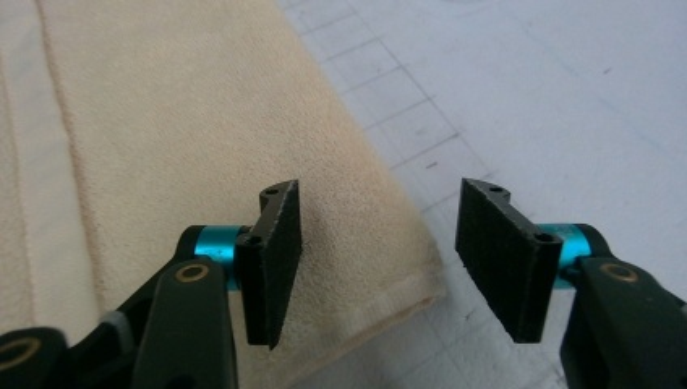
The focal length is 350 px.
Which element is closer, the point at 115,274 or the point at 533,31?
the point at 115,274

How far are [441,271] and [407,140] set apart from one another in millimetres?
54

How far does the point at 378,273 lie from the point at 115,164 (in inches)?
4.23

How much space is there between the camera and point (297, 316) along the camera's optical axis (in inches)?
3.64

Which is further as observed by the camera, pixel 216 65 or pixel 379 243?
pixel 216 65

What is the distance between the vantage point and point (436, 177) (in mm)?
125

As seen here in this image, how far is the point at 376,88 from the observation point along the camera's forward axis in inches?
5.60

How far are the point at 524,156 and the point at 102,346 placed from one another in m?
0.13

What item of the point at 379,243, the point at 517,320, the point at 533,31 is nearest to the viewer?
the point at 517,320

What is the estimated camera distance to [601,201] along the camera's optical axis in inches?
4.67

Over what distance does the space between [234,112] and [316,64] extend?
41 millimetres

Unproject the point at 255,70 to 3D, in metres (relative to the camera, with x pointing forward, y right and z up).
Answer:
(0.155, -0.039, 0.054)

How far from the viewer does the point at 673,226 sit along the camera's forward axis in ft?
0.38

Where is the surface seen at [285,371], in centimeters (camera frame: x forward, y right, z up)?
(8.7, -1.4, -4.4)

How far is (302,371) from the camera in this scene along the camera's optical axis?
8.7 centimetres

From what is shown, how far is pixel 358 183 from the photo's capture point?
0.368ft

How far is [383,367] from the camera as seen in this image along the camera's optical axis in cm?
9.9

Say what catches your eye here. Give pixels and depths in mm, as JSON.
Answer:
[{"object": "towel", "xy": [179, 136], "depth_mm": 138}]
